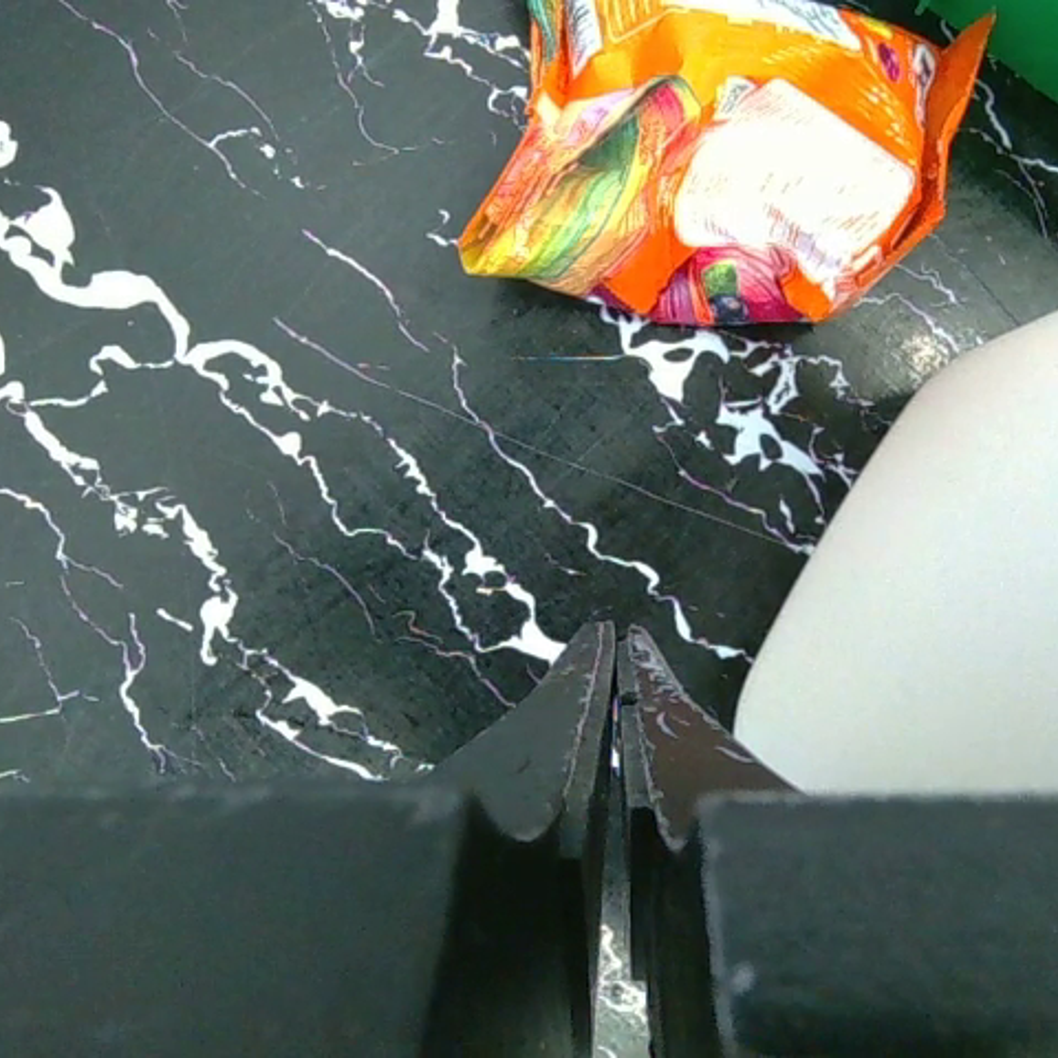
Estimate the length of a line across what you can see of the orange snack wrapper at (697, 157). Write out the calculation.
Real span ≈ 12.5 cm
Edges: (522, 140), (943, 182)
Span in pixels = √((943 − 522)² + (182 − 140)²) = 423 px
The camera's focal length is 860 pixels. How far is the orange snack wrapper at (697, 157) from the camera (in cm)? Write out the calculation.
Distance = focal length × real span ÷ span in pixels = 860 × 12.5 ÷ 423 = 25.4 cm
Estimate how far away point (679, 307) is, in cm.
27.5
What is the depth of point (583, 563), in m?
0.276
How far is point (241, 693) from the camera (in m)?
0.262
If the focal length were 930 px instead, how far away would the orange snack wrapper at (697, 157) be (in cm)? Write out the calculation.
Distance = focal length × real span ÷ span in pixels = 930 × 12.5 ÷ 423 = 27.5 cm
